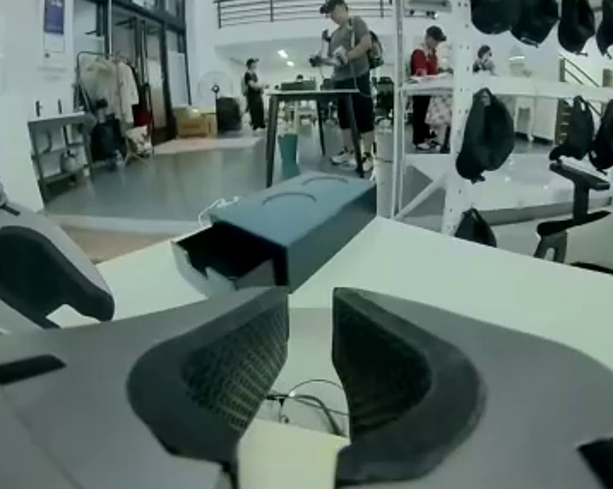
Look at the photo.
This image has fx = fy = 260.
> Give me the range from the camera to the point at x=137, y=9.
2740mm
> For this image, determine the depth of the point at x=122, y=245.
1435mm
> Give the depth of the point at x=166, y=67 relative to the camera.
3970mm
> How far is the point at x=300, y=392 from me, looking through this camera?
216mm
